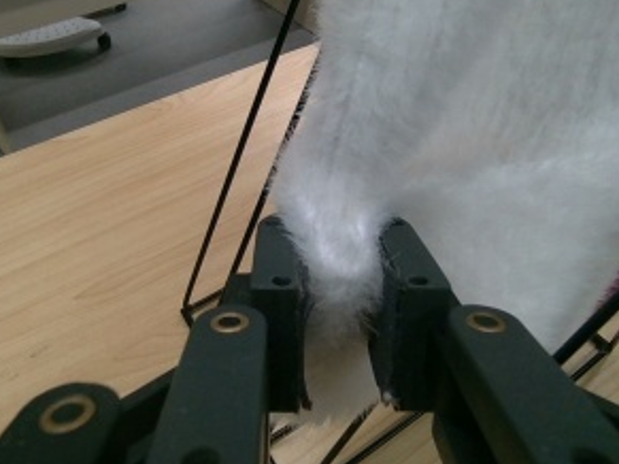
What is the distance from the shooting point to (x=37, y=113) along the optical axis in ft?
4.571

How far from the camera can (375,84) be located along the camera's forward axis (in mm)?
78

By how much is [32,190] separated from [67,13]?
1029mm

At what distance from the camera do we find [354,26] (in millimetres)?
75

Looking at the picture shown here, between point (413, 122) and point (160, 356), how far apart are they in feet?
0.741

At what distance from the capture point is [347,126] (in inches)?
3.17

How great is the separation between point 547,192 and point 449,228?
0.072 ft

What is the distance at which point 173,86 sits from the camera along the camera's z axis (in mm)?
1482

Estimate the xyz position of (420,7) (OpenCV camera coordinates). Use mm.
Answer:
(18, -37, 75)

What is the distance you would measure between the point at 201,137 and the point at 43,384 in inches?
8.92

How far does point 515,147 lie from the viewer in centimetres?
9.6

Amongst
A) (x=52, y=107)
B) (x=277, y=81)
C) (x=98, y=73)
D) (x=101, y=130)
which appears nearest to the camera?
(x=101, y=130)

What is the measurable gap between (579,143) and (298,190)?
6.0 centimetres

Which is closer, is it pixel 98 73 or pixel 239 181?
pixel 239 181

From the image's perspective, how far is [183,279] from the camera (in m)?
0.295

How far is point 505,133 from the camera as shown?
0.308 feet

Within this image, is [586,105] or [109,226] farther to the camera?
[109,226]

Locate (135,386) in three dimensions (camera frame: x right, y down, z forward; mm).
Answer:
(-96, 85, 249)

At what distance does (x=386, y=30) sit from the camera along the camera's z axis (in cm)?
7.5

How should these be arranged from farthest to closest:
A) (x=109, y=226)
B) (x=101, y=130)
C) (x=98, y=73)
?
(x=98, y=73), (x=101, y=130), (x=109, y=226)

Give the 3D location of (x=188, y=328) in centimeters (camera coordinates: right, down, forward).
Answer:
(-7.3, 5.8, 27.3)

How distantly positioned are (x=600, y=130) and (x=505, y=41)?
31mm

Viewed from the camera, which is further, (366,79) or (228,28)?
(228,28)
